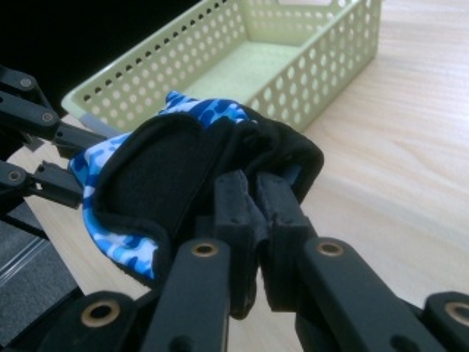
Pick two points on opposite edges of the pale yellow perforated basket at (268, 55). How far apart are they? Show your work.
Real size ~ 28.3 cm
Opposite edges: (107, 66), (366, 64)
Size in pixels = sqrt((366 - 107)**2 + (66 - 64)**2) = 259 px
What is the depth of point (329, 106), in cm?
32.0
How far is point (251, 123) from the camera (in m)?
0.10
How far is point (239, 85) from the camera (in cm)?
40.0
